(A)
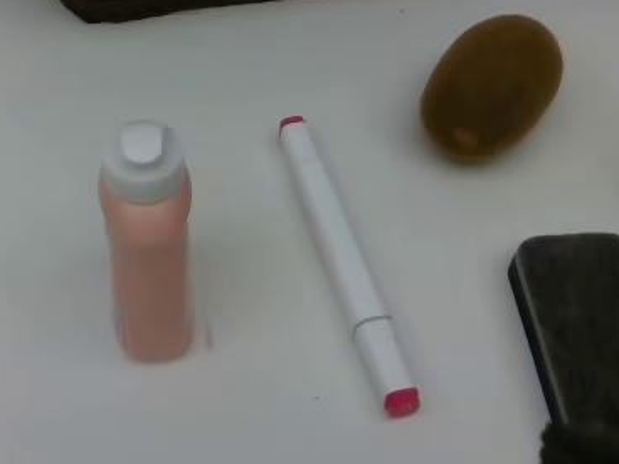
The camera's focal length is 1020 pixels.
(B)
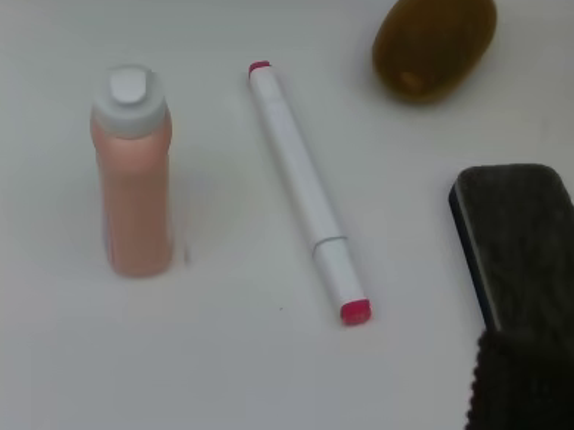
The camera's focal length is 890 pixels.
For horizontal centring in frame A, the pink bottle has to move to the right.
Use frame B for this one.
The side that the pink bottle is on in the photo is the left.
